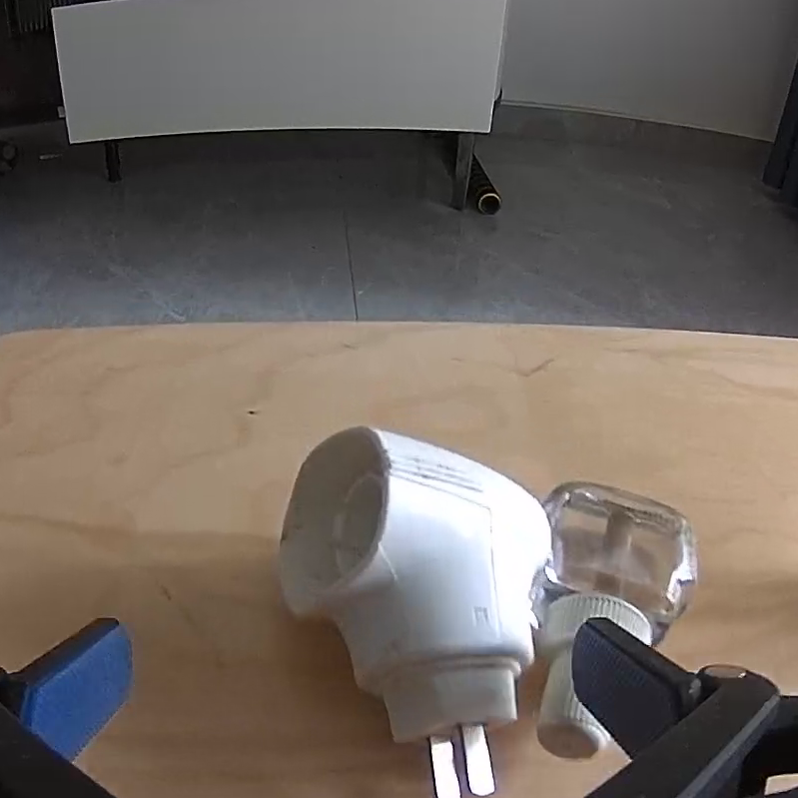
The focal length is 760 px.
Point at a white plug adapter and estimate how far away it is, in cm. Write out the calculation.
Position in the image: (405, 543)
Opposite edges: (281, 579), (534, 650)
Apparent span = √((534 − 281)² + (650 − 579)²) = 263 px
Real span ≈ 6.4 cm
Depth = focal length × real span ÷ apparent span = 760 × 6.4 ÷ 263 = 18.5 cm
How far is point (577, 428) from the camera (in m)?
0.269
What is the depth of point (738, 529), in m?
0.237
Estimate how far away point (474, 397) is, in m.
0.280
